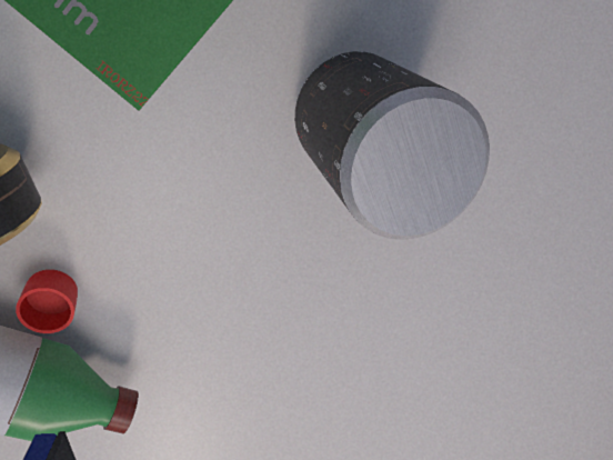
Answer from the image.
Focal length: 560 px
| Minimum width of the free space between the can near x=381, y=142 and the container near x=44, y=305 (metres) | 0.171 meters |
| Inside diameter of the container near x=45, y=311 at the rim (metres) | 0.029 meters |
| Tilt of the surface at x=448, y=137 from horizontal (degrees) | 0° |
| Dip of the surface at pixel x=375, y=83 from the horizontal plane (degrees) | 90° |
